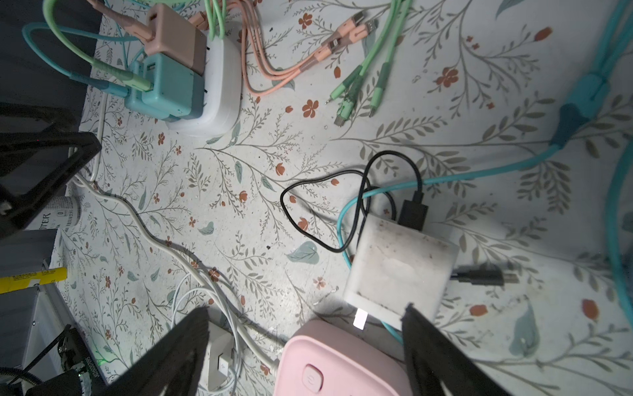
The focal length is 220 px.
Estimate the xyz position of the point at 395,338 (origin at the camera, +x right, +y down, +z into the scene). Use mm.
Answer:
(68, 102, 166)

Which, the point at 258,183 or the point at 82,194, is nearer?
the point at 258,183

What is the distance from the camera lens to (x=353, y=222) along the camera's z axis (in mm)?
184

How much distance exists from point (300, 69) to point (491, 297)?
217 millimetres

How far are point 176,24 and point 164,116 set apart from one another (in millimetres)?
80

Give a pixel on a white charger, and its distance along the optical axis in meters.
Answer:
(401, 271), 0.133 meters

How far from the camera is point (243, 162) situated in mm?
242

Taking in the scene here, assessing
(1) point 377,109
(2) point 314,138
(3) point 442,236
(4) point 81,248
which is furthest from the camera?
(4) point 81,248

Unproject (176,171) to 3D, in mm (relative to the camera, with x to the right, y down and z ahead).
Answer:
(-171, -26, 296)

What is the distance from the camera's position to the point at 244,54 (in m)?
0.245

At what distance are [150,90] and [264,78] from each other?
104 millimetres

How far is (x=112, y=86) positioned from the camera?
0.195m

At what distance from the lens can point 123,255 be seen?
350 mm

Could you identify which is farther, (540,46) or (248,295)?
(248,295)

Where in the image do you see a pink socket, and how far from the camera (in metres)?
(335, 360), 0.155 metres

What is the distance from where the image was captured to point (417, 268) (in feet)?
0.426

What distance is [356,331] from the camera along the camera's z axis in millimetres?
179

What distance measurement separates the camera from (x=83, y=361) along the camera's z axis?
15.07 inches

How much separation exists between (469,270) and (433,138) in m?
0.087
